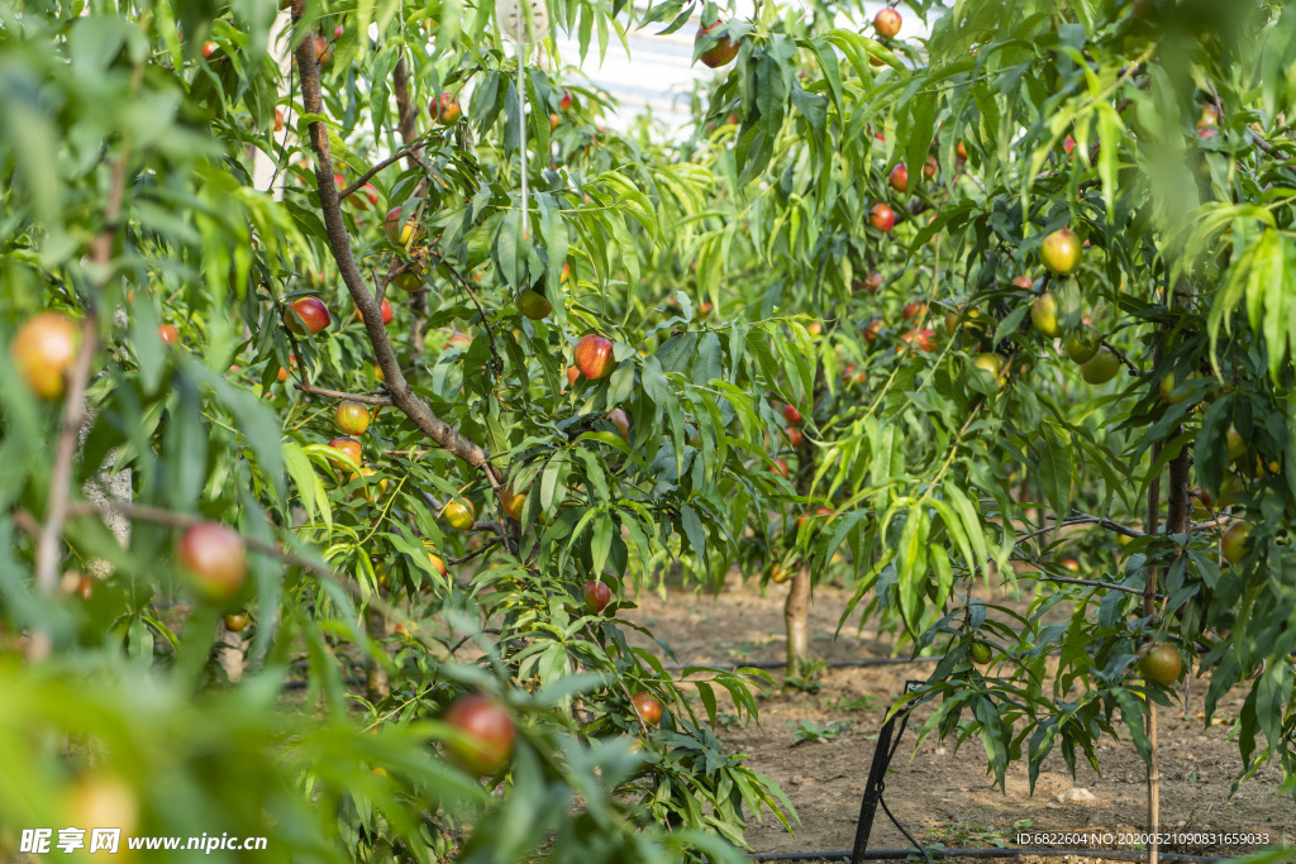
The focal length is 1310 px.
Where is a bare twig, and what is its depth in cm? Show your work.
Location: (255, 544)
Opposite edges: (77, 502), (430, 643)
Size in pixels = √((430 - 77)² + (643 - 502)²) = 380 px
Real size ≈ 30.6 cm
Depth = focal length · real size / size in pixels = 1310 · 30.6 / 380 = 105.5 cm
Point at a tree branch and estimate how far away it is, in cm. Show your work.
Location: (76, 396)
Opposite edges: (34, 657), (127, 144)
Size in pixels = √((127 - 34)² + (657 - 144)²) = 521 px
Real size ≈ 39.3 cm
Depth = focal length · real size / size in pixels = 1310 · 39.3 / 521 = 98.8 cm
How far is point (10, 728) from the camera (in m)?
0.800
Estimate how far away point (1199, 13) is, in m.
1.452
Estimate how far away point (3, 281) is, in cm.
110.5
